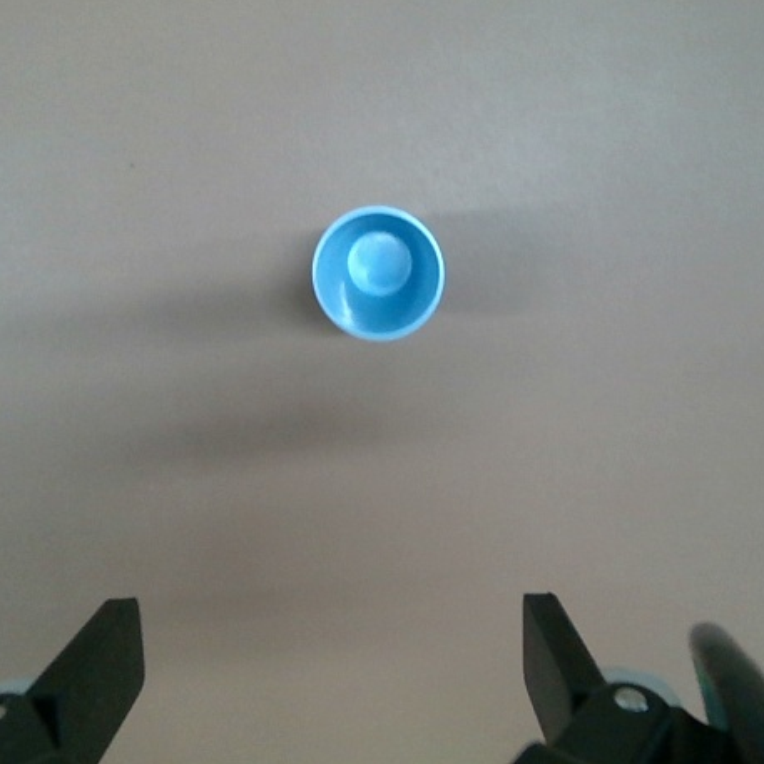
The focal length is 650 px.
the light-blue cup distance (gripper tips) (cm): 35
